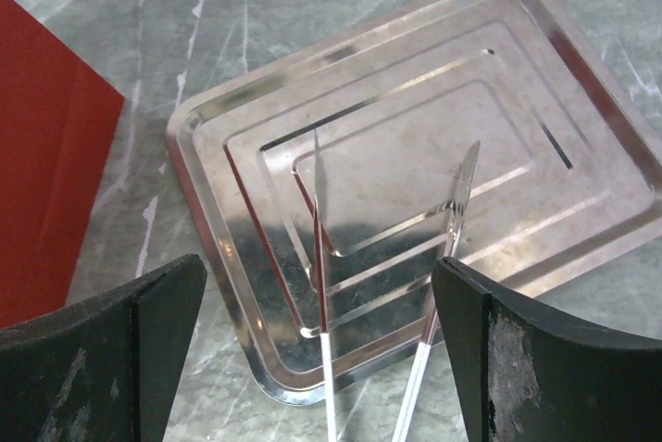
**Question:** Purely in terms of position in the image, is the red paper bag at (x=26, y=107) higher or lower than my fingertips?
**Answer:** higher

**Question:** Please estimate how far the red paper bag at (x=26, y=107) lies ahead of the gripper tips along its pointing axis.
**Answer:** roughly 139 mm

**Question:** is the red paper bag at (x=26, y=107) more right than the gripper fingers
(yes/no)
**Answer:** no

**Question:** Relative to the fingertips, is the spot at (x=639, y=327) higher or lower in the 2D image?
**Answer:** lower

